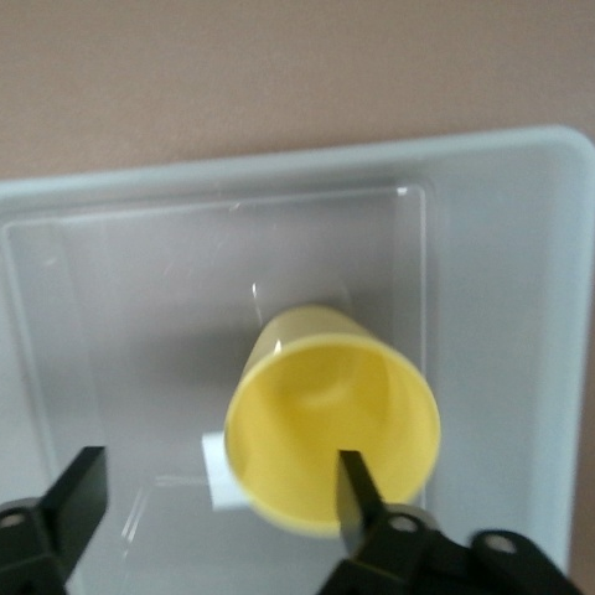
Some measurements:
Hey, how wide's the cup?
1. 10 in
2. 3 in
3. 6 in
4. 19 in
2
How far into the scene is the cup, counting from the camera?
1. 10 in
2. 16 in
1
